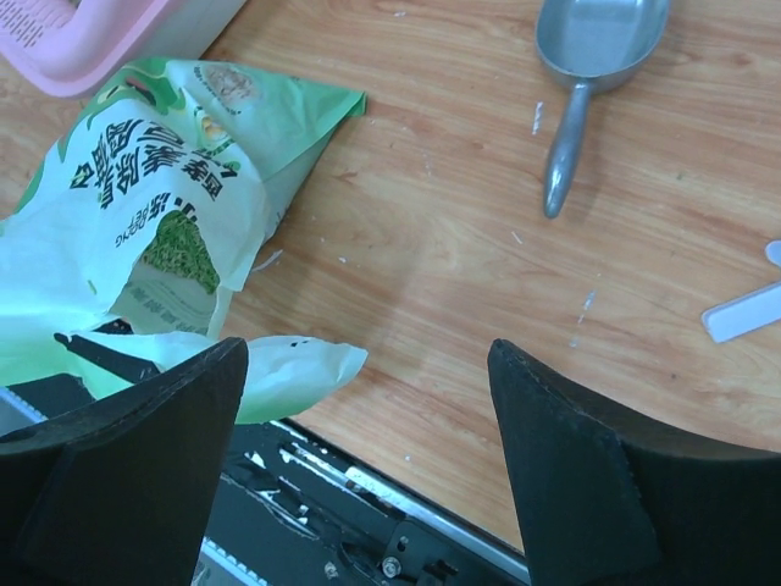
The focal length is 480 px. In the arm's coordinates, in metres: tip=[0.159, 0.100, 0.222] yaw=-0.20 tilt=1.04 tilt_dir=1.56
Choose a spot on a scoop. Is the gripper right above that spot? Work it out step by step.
Scoop: pixel (594, 43)
Where the gripper would land: (467, 355)
Gap right in the picture ≈ 0.099 m
Gap up in the picture ≈ 0.218 m
Picture right, in the arm's axes = (cos(yaw), sin(yaw)) = (cos(-0.20), sin(-0.20)) = (0.980, -0.199)
Picture up, in the arm's axes = (-sin(yaw), cos(yaw)) = (0.199, 0.980)
Move = gap right · picture right + gap up · picture up = 0.099 · (0.980, -0.199) + 0.218 · (0.199, 0.980) = (0.140, 0.194) m
Goal = tip + move = (0.159, 0.100) + (0.140, 0.194) = (0.299, 0.294) m
Length of the move = √(0.140² + 0.194²) = 0.239 m
Lined up (within 0.02 m)? 0.239 ≥ 0.02, so no
